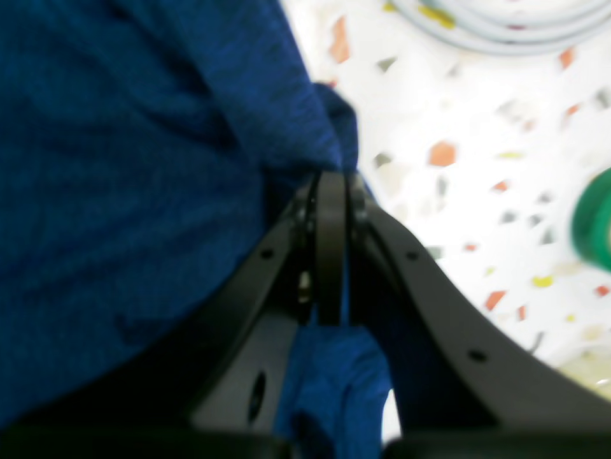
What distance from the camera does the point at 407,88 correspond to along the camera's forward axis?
140mm

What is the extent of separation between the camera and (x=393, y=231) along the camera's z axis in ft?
0.30

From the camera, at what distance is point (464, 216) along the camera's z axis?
0.16 metres

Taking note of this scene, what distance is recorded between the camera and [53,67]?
0.12 m

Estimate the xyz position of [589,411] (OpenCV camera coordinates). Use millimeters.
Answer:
(39, 25, 44)

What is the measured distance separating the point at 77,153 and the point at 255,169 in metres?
0.07

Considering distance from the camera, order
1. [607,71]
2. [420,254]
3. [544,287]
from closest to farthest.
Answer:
[420,254], [607,71], [544,287]

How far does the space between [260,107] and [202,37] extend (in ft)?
0.09

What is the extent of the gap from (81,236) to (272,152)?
92 millimetres

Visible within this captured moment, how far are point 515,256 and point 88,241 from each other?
0.20m

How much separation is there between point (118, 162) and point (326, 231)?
95 millimetres

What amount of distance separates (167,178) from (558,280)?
19.1 cm

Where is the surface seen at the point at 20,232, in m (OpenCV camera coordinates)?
(-0.115, 0.001, 0.152)

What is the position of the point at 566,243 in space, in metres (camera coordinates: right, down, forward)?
(0.131, 0.007, 0.163)

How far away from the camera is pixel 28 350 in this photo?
0.17 metres

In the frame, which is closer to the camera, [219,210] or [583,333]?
[219,210]

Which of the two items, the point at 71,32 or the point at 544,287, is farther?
the point at 544,287

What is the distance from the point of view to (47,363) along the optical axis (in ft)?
0.57

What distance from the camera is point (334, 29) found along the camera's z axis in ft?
0.43

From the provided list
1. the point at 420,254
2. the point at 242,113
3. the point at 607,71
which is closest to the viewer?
the point at 420,254

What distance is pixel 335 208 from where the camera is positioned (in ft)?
0.31

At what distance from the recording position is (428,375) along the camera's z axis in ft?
0.21

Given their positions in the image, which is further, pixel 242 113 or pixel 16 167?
pixel 16 167
